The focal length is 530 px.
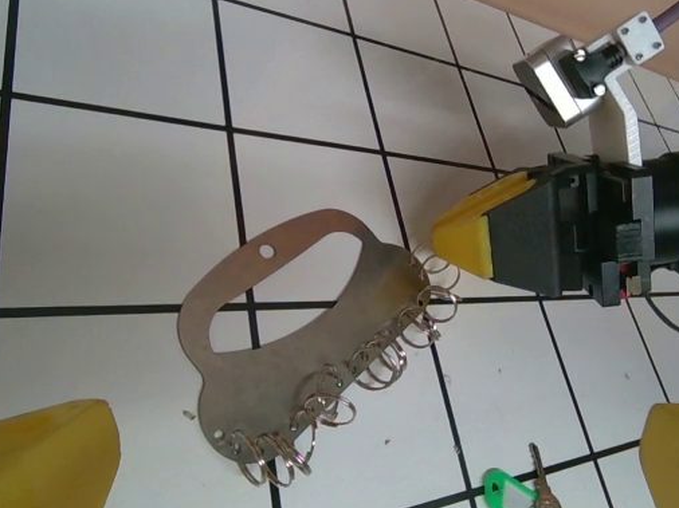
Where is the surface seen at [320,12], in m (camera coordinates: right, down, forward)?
(-0.013, -0.169, 0.365)

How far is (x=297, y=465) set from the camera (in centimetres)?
22.7

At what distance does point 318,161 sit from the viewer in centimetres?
30.6

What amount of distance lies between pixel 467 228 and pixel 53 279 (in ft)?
0.61

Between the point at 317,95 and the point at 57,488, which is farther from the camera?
the point at 317,95

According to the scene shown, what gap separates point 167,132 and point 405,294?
15.0 cm

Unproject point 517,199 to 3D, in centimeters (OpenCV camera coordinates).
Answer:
(8.7, -2.7, 25.3)

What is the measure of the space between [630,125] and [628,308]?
19.7 cm

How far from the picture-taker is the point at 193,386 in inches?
8.75

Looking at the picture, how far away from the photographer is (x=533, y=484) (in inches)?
11.04

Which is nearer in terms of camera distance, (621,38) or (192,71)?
(621,38)

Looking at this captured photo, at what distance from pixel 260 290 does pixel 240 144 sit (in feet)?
0.27

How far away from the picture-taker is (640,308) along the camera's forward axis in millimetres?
399

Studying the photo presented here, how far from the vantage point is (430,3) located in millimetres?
442

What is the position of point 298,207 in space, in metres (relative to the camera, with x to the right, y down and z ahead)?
(-0.021, -0.025, 0.285)

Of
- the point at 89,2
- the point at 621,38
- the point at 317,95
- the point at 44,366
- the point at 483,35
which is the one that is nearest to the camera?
the point at 44,366

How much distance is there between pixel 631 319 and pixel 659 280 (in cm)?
7.2

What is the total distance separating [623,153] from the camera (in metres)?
0.25

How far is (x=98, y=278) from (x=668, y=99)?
26.56 inches

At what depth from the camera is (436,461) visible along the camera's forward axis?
259 mm

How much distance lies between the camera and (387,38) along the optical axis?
390 millimetres

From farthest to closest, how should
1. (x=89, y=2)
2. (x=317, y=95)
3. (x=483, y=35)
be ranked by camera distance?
(x=483, y=35)
(x=317, y=95)
(x=89, y=2)

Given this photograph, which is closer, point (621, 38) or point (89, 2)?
point (621, 38)
